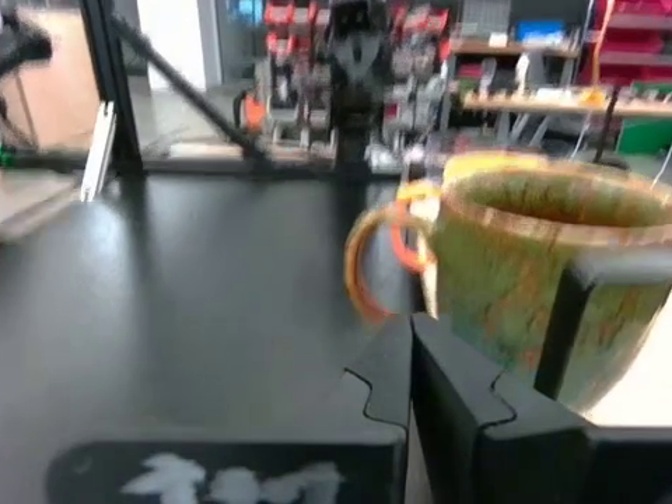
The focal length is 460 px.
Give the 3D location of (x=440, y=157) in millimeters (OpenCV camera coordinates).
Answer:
(98, -88, 415)

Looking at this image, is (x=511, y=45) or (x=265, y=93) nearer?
(x=265, y=93)

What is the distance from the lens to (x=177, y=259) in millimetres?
489

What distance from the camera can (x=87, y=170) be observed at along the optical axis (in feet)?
2.170

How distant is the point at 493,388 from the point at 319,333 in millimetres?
310

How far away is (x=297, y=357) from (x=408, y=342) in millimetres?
269

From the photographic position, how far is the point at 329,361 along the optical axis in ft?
1.108

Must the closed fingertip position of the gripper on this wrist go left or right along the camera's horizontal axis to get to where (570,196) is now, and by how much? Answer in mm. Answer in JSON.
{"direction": "right", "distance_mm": 103}

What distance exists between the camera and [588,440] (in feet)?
0.111

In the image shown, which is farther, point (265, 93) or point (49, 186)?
point (49, 186)

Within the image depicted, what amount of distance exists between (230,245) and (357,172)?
0.930 feet

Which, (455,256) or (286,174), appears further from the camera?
(286,174)

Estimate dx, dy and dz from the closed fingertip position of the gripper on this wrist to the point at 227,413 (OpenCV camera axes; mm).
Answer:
(-87, 85, 185)

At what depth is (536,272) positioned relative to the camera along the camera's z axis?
0.500ft

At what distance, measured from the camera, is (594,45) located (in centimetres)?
346.2

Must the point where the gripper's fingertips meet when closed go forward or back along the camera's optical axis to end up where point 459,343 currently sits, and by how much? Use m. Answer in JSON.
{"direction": "back", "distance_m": 0.024}

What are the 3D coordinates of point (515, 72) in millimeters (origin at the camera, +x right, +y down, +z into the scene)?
(1109, -1108, 2701)

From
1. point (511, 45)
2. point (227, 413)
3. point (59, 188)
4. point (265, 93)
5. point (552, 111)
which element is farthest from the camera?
point (511, 45)

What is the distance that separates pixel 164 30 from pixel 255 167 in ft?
16.327

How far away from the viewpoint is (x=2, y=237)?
532mm

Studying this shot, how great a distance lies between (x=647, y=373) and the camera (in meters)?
0.293

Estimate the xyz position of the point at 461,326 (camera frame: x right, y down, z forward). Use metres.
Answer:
(0.052, 0.031, 0.184)

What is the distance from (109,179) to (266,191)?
9.93 inches

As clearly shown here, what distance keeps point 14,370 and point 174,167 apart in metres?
0.487

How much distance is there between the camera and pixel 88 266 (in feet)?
1.548

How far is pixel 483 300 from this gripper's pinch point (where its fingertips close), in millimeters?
74

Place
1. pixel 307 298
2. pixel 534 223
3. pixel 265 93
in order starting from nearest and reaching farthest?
pixel 534 223, pixel 307 298, pixel 265 93
